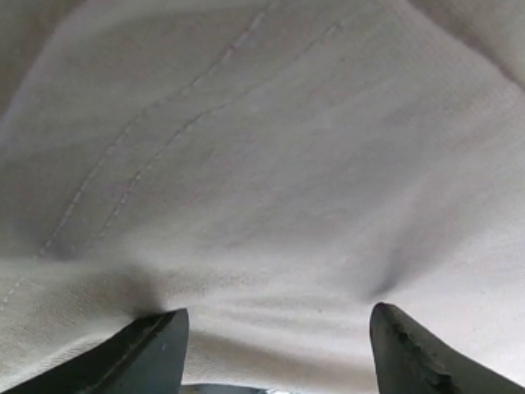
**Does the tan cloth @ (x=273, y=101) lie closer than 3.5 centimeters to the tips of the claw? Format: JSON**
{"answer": false}

